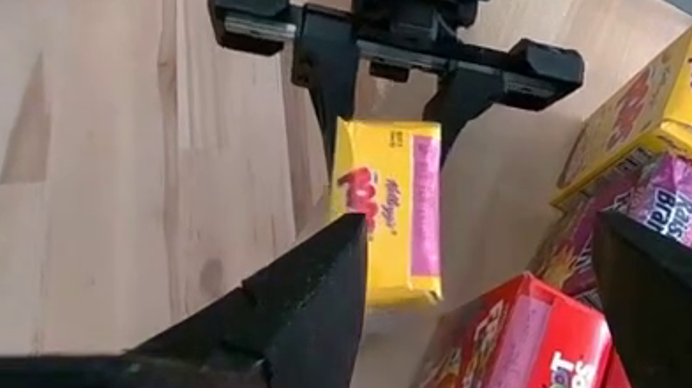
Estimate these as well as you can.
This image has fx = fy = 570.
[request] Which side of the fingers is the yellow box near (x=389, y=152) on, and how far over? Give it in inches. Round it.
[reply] Left by 1 inch.
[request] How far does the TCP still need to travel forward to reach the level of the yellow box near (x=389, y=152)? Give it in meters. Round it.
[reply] 0.08 meters.
